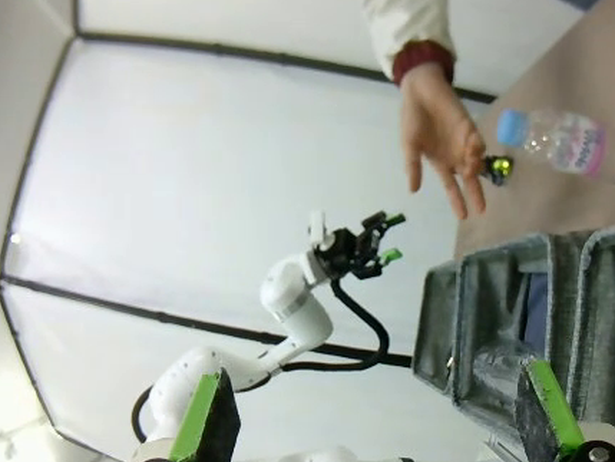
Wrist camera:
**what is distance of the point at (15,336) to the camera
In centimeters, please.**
I'd estimate 161.3 cm.

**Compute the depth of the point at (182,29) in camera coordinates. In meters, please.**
Maybe 1.643 m.

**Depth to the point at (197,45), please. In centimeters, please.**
About 169.9 cm.

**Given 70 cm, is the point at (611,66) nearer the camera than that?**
yes

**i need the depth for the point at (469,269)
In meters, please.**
The camera is 0.705 m from the point at (469,269).

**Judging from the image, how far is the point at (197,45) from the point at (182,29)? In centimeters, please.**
Close to 8.0 cm.

